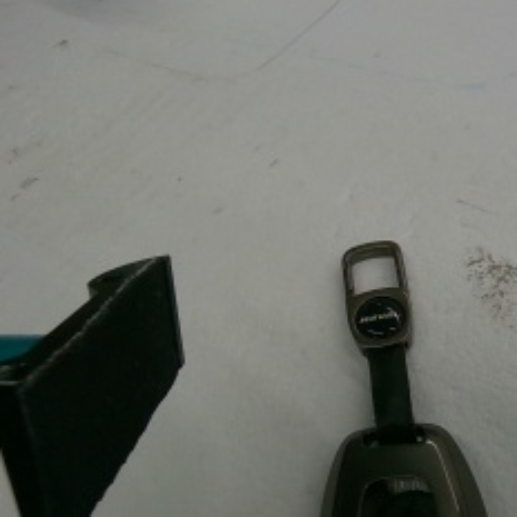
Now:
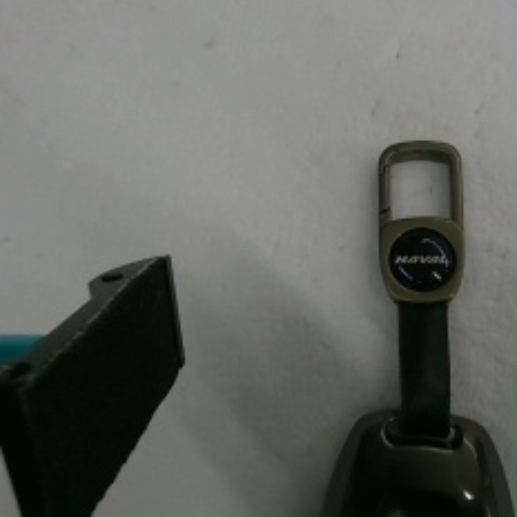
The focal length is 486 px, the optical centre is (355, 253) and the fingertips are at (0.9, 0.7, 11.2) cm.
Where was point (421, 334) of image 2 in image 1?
[386, 370]
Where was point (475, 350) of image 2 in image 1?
[435, 384]
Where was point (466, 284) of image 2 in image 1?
[420, 335]
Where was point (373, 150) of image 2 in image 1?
[338, 255]
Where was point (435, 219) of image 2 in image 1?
[387, 289]
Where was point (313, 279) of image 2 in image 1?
[301, 353]
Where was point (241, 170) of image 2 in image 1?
[242, 286]
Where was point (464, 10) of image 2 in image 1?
[392, 162]
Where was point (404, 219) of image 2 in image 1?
[364, 293]
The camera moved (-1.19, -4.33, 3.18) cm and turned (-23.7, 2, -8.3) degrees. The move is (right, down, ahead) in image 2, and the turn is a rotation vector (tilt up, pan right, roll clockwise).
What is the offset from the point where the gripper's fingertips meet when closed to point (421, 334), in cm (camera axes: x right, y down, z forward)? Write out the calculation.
Match in image 1: (386, 370)
Lens distortion: small
Corrected for the turn = (386, 370) rotated by (23.7, -2, 8.3) degrees = (366, 169)
Disparity in y = 169 - 334 = -165 px
Pixels from centre = 169 - 253 = -84 px
Depth = (focal length * move down - pixels from centre * move ahead) / disparity = (486 * (-4.33) - (-84) * 3.18) / (-165) = (-2104.38 - (-267.12)) / (-165) = -1837.26 / (-165) = 11.1 cm
Right of the camera = (x - centre x) * depth / focal length = (421 - 355) * 11.1 / 486 = 1.5 cm
Down from the camera = (y - centre y) * depth / focal length = (334 - 253) * 11.1 / 486 = 1.9 cm
Offset = (right, down, depth) - fingertips = (1.5, 1.9, 11.1) - (0.9, 0.7, 11.2) = (0.6, 1.2, -0.1) cm
Between the fingers? maybe
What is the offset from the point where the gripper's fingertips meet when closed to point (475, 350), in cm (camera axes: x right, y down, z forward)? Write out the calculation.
Match in image 1: (435, 384)
Lens distortion: small
Corrected for the turn = (435, 384) rotated by (23.7, -2, 8.3) degrees = (411, 189)
Disparity in y = 189 - 350 = -161 px
Pixels from centre = 189 - 253 = -64 px
Depth = (focal length * move down - pixels from centre * move ahead) / disparity = (486 * (-4.33) - (-64) * 3.18) / (-161) = (-2104.38 - (-203.52)) / (-161) = -1900.86 / (-161) = 11.8 cm
Right of the camera = (x - centre x) * depth / focal length = (475 - 355) * 11.8 / 486 = 2.9 cm
Down from the camera = (y - centre y) * depth / focal length = (350 - 253) * 11.8 / 486 = 2.4 cm
Offset = (right, down, depth) - fingertips = (2.9, 2.4, 11.8) - (0.9, 0.7, 11.2) = (2.0, 1.7, 0.6) cm
Between the fingers? maybe
